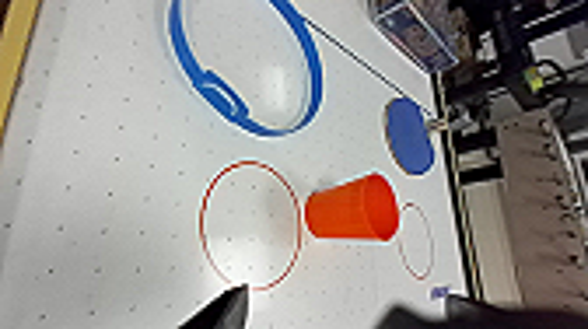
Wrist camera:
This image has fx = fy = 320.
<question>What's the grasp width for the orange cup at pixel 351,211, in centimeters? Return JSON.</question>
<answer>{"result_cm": 5.2}</answer>
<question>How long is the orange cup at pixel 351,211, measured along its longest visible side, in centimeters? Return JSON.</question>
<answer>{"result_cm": 10.0}</answer>
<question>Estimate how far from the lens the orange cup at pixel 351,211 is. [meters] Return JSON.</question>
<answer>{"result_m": 0.311}</answer>
